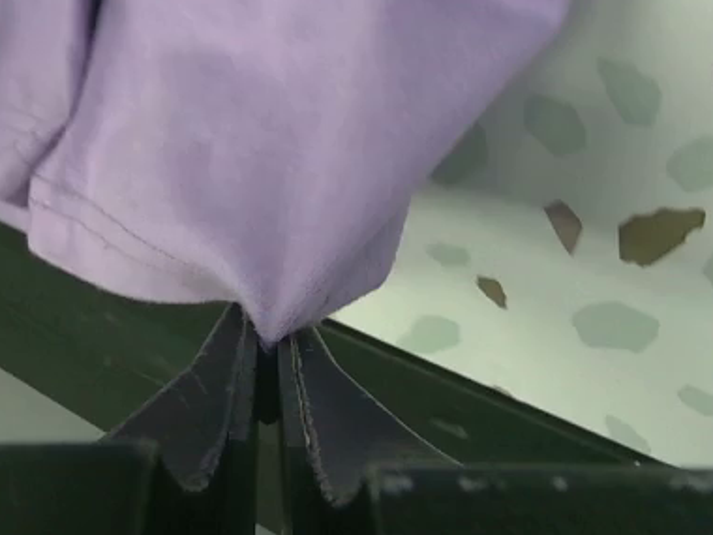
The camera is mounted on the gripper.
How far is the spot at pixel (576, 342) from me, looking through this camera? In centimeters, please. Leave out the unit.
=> 19.7
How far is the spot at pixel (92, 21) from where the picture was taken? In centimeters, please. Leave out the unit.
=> 20.2
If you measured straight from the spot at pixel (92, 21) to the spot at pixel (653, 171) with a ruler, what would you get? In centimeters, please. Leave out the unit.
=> 15.3
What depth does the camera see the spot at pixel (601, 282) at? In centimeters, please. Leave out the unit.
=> 18.5
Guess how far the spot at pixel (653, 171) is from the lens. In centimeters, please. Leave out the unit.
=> 16.6
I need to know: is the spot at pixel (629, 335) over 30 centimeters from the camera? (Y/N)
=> N
